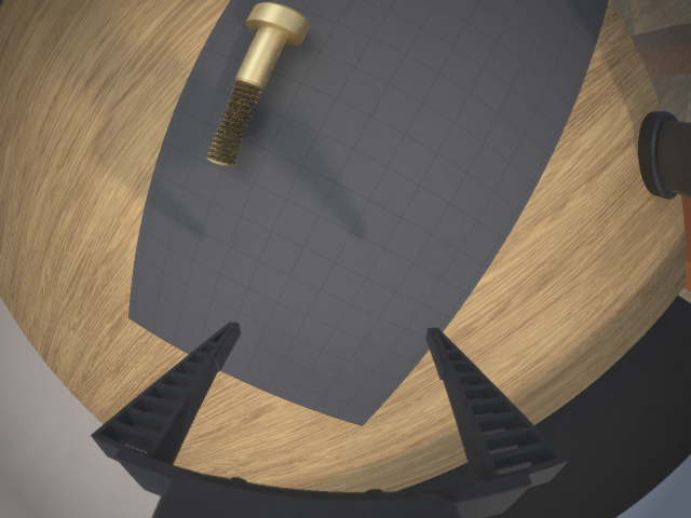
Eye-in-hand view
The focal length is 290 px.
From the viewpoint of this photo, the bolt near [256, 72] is 140 mm away.
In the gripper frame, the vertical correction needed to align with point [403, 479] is 303 mm down.
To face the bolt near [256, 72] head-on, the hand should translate 44 mm to the left and 148 mm up.
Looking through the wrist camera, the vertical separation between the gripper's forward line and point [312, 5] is 206 mm up.
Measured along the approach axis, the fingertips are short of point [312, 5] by 59 mm.
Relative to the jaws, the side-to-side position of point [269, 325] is 56 mm to the left.
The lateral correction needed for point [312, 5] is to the left.
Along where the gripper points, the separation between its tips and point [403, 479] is 59 mm.
